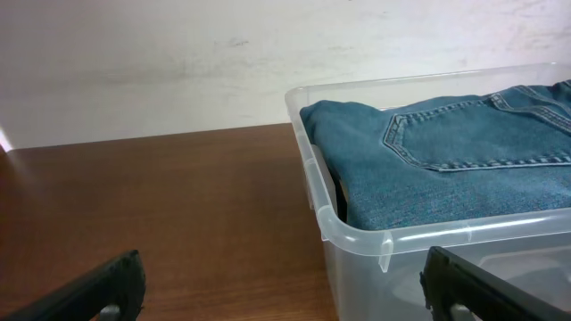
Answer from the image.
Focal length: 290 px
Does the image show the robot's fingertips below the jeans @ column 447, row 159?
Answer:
Yes.
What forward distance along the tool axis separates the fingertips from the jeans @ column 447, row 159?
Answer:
15.3cm.
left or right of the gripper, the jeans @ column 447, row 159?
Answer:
Right.
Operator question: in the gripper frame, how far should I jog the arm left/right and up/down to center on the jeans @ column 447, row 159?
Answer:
Right: 13.9cm; down: 3.5cm.
